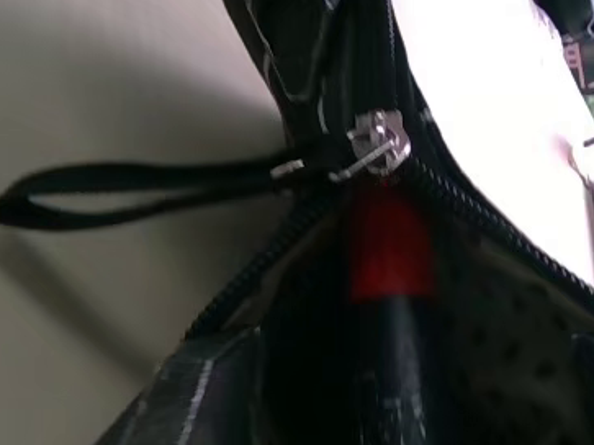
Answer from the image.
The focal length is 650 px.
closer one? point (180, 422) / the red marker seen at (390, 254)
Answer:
Point (180, 422).
